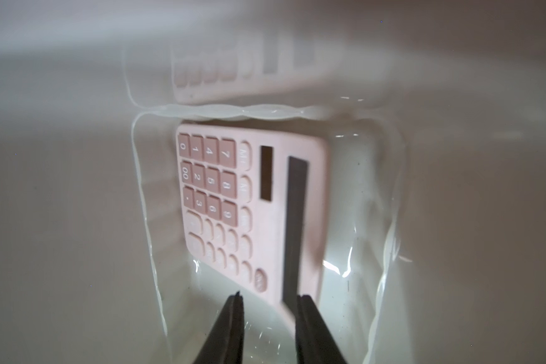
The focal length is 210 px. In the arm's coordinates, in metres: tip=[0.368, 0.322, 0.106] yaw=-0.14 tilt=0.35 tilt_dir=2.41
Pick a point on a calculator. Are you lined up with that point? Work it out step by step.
Calculator: pixel (253, 202)
Going straight down, the gripper lands at: (306, 221)
Offset right in the image ≈ -0.025 m
Offset up in the image ≈ 0.033 m
Image right, in the arm's axes = (cos(yaw), sin(yaw)) = (cos(-0.14), sin(-0.14)) = (0.990, -0.140)
Image up, in the arm's axes = (-sin(yaw), cos(yaw)) = (0.140, 0.990)
Move = offset right · image right + offset up · image up = -0.025 · (0.990, -0.140) + 0.033 · (0.140, 0.990) = (-0.020, 0.036) m
New position = tip + move = (0.368, 0.322) + (-0.020, 0.036) = (0.348, 0.358) m
Distance to move = √((-0.020)² + 0.036²) = 0.041 m
Lined up (within 0.02 m)? 0.041 ≥ 0.02, so no
